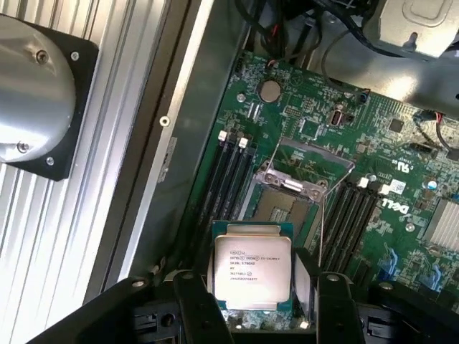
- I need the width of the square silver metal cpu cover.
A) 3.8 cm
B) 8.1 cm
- A
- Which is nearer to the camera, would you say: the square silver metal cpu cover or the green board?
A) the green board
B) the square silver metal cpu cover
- B
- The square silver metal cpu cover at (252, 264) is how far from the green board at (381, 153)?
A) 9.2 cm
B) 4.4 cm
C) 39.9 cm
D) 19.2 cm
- D
